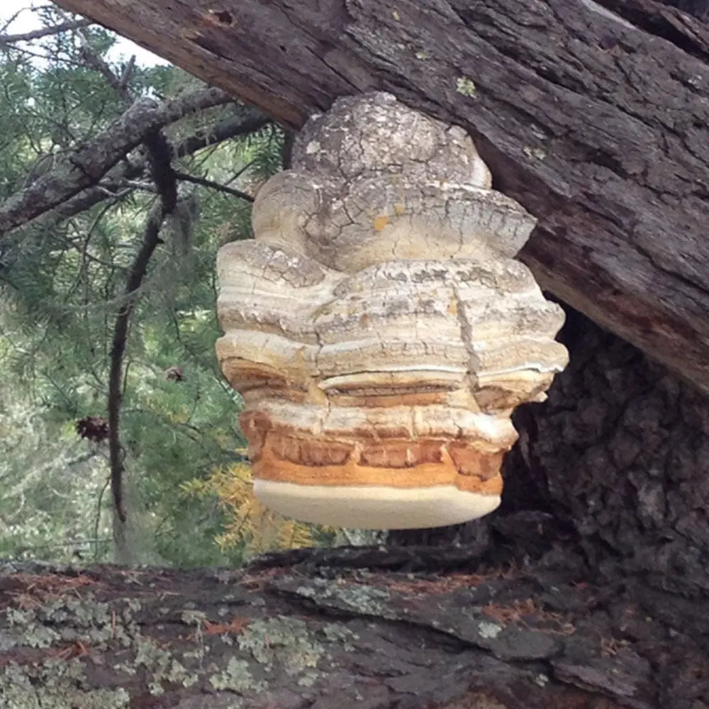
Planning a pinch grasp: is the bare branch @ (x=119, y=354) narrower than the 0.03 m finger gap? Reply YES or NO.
YES
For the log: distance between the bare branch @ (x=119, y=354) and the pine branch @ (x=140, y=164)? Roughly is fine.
Straight line: 0.2 m.
